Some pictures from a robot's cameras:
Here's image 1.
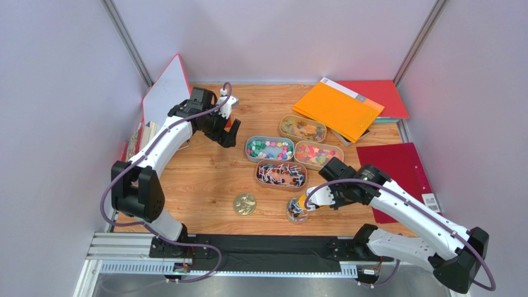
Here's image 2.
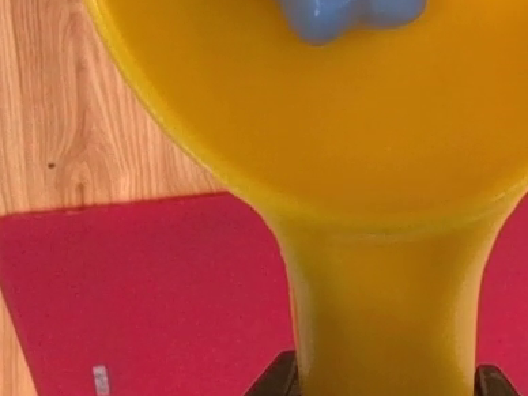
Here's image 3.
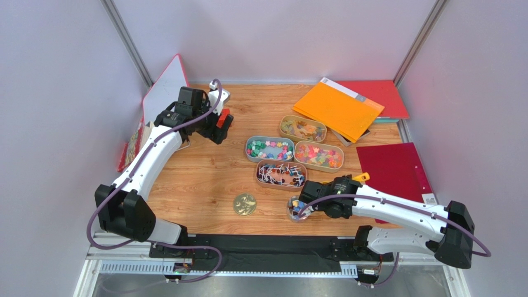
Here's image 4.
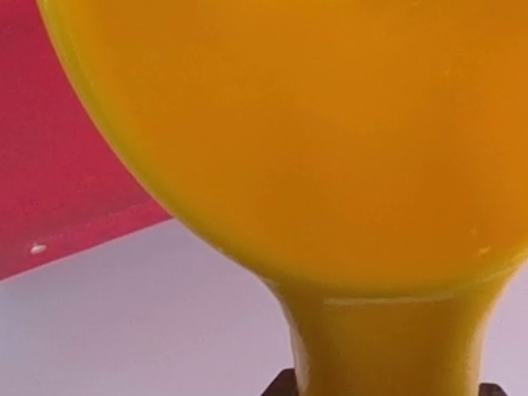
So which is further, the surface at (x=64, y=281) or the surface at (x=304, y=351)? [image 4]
the surface at (x=64, y=281)
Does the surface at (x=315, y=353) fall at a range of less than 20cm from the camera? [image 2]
yes
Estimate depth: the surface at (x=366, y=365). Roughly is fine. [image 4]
10cm
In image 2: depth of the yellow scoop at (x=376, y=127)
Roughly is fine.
9cm
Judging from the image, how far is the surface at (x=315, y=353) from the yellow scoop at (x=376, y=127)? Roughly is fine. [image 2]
3cm
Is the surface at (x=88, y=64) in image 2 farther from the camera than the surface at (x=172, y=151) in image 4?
yes
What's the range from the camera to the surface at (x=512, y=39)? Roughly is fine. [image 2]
9cm
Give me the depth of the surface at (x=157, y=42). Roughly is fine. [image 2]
9cm
